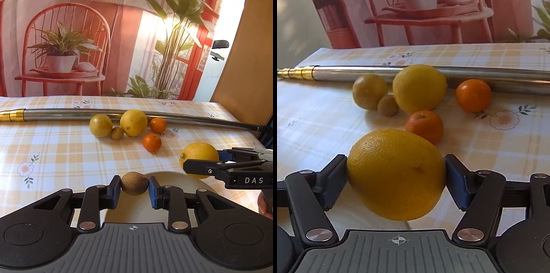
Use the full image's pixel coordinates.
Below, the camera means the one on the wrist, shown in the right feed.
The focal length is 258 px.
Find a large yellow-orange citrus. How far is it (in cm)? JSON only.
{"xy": [396, 174], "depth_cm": 11.6}
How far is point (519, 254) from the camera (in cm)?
4.6
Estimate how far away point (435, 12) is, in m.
0.74
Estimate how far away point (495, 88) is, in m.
0.27
